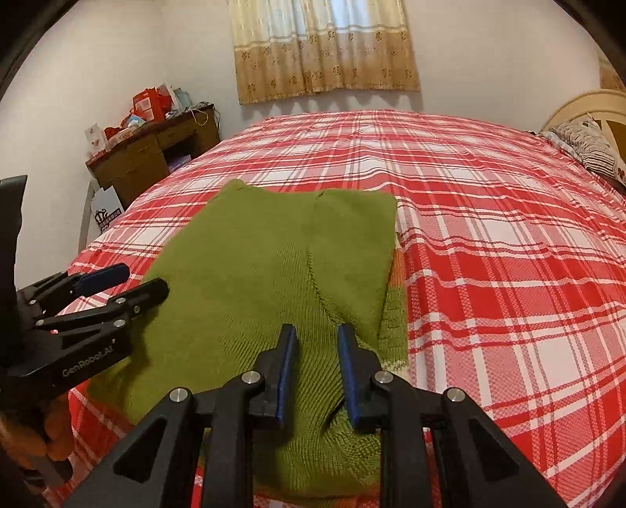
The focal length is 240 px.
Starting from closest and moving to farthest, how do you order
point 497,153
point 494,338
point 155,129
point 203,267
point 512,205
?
1. point 494,338
2. point 203,267
3. point 512,205
4. point 497,153
5. point 155,129

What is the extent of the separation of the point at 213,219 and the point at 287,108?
2052mm

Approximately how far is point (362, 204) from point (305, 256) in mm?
75

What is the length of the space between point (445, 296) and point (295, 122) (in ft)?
3.173

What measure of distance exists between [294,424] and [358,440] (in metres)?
0.028

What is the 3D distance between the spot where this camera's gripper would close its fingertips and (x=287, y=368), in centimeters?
4.5

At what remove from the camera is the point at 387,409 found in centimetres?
6.5

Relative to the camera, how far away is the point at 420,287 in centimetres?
17.1

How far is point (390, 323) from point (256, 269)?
3.77 inches

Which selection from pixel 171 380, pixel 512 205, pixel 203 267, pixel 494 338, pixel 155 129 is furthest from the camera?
pixel 155 129

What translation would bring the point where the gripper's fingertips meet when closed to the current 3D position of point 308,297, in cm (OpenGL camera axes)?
(-0.5, 2.0, -1.2)

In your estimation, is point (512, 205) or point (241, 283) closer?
point (241, 283)

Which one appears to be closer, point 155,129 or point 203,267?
point 203,267

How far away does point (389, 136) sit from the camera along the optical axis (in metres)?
0.527

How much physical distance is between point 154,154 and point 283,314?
1.795m

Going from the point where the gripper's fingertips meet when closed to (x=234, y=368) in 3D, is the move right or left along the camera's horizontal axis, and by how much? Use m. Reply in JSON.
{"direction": "left", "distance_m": 0.044}

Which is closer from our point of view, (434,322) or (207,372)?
(207,372)

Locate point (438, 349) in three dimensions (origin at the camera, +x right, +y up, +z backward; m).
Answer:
(0.076, -0.050, -0.130)

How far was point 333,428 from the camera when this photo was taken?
3.40 inches

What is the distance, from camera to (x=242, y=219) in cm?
21.9

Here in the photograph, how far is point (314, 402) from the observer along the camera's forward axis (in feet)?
0.314

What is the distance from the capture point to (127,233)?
325mm

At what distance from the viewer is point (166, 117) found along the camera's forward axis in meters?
1.525

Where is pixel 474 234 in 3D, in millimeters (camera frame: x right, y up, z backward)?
(172, 37, -218)

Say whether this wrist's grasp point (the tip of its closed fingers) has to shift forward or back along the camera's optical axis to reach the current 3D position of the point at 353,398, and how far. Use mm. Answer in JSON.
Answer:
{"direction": "back", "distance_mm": 59}

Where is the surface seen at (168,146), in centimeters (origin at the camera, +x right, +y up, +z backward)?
(-112.2, 93.5, -140.5)

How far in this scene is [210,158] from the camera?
1.933ft
